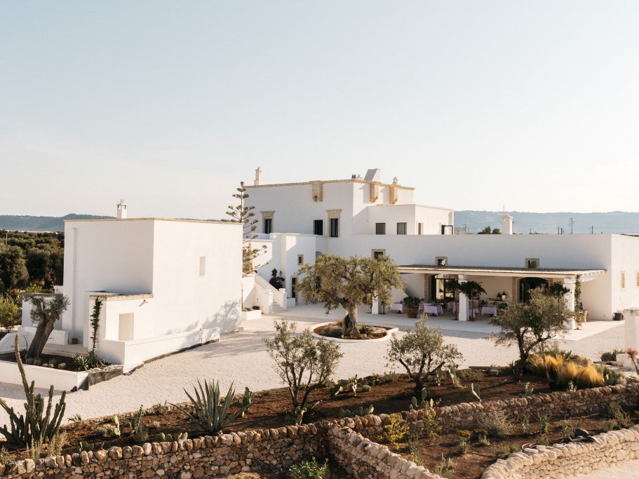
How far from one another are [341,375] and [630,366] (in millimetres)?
7060

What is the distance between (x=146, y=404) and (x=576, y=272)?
54.1ft

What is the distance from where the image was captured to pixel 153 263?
53.1ft

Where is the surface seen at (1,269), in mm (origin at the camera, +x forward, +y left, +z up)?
(33679, 19455, -1848)

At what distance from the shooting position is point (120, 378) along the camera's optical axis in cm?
1339

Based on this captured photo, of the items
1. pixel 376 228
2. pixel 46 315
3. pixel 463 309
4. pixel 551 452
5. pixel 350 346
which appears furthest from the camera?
pixel 376 228

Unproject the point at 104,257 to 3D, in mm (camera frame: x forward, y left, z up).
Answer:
(16758, 6527, -532)

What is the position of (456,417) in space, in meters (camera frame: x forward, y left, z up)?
(9.65, -2.34, -3.05)

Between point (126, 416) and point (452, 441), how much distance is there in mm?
5594

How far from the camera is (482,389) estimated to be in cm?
1128

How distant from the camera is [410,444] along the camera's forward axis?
842cm

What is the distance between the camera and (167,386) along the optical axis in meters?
12.5

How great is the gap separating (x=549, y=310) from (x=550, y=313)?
0.21ft

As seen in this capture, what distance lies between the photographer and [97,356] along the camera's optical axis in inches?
558

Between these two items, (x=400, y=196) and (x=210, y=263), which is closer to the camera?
(x=210, y=263)

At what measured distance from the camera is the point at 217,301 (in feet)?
61.6

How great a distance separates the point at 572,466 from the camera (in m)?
8.50

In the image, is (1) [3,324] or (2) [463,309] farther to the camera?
(2) [463,309]

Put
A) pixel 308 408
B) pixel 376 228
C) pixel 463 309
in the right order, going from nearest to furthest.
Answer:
pixel 308 408
pixel 463 309
pixel 376 228

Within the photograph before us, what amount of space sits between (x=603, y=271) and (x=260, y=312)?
1400 cm

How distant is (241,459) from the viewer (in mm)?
8298

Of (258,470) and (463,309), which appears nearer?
(258,470)

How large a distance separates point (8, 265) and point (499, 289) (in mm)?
28502
